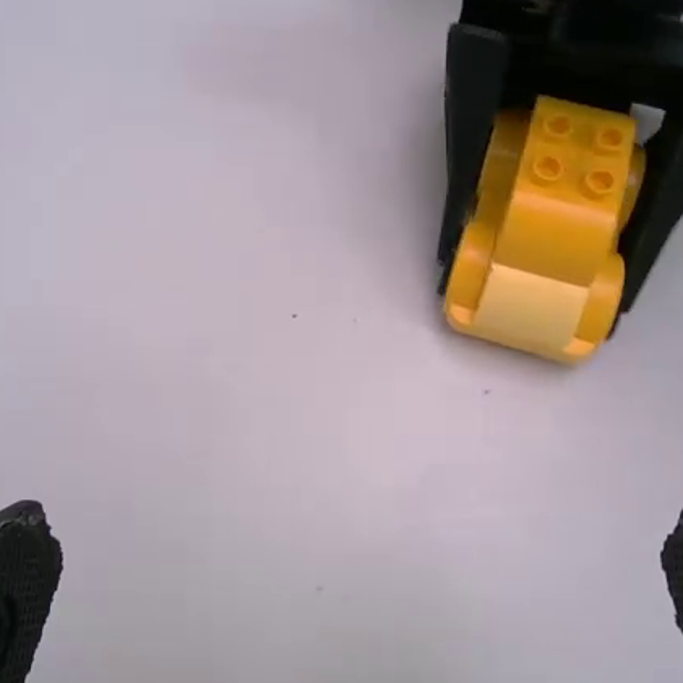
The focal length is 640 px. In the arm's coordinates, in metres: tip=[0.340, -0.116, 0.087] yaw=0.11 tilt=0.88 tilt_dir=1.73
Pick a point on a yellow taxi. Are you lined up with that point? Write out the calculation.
Yellow taxi: at (562, 214)
Going straight down, the gripper lands at: (382, 571)
Gap right in the picture ≈ 0.059 m
Gap up in the picture ≈ 0.097 m
Picture right, in the arm's axes = (cos(yaw), sin(yaw)) = (cos(0.11), sin(0.11)) = (0.994, 0.110)
Picture up, in the arm's axes = (-sin(yaw), cos(yaw)) = (-0.110, 0.994)
Move = gap right · picture right + gap up · picture up = 0.059 · (0.994, 0.110) + 0.097 · (-0.110, 0.994) = (0.048, 0.103) m
Target = tip + move = (0.340, -0.116) + (0.048, 0.103) = (0.388, -0.013) m
Length of the move = √(0.048² + 0.103²) = 0.114 m
Lined up (within 0.02 m)? 0.114 ≥ 0.02, so no
